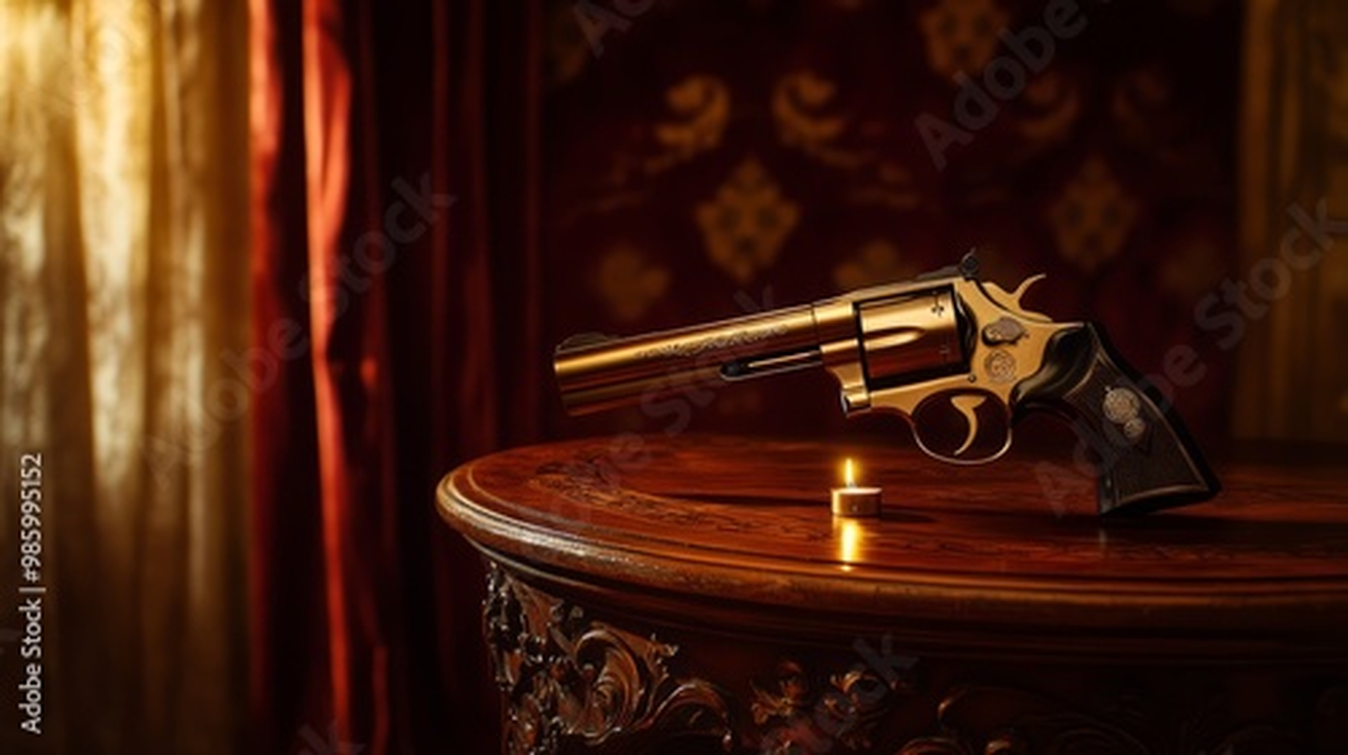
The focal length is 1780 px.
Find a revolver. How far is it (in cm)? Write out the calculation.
Pixel: (926, 376)
Endpoints: (570, 338), (1179, 419)
Span in the image = √((1179 − 570)² + (419 − 338)²) = 614 px
Physical span ≈ 30.0 cm
Distance = focal length × physical span ÷ span in the image = 1780 × 30.0 ÷ 614 = 87.0 cm
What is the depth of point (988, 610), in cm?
69.3
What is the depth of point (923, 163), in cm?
125.2
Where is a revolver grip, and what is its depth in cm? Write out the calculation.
Pixel: (1117, 424)
Endpoints: (1047, 346), (1190, 502)
Span in the image = √((1190 − 1047)² + (502 − 346)²) = 212 px
Physical span ≈ 9.7 cm
Distance = focal length × physical span ÷ span in the image = 1780 × 9.7 ÷ 212 = 81.4 cm
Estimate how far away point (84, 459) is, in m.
1.260
